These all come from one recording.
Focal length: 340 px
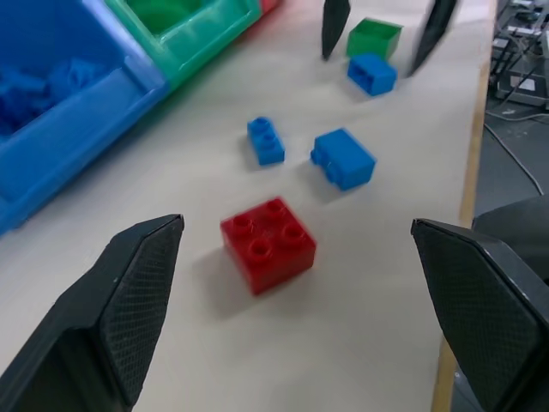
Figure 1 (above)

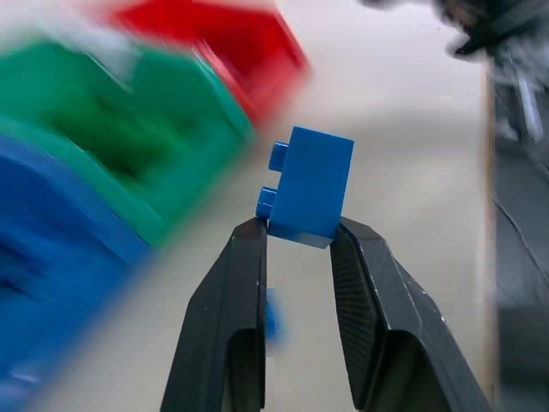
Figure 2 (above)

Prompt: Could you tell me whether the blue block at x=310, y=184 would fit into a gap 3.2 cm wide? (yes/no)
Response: Yes

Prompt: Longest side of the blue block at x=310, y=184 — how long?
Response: Approx. 3.4 cm

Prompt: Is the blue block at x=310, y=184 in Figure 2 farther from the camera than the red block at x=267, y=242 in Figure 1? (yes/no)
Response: No

